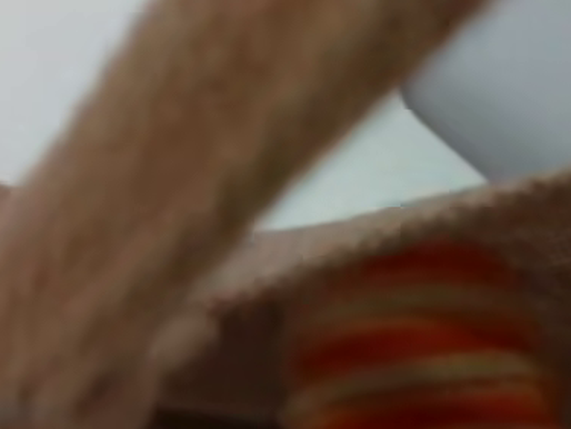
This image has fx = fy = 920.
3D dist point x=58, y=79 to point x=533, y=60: 22.6 centimetres
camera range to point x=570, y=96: 42.0 centimetres
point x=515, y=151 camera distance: 45.6 centimetres
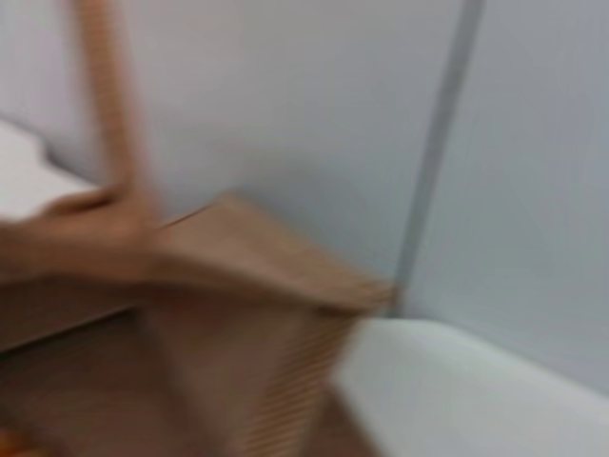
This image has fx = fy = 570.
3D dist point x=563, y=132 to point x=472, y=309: 13.1 centimetres
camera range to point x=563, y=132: 29.1 centimetres
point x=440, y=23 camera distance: 29.6 centimetres
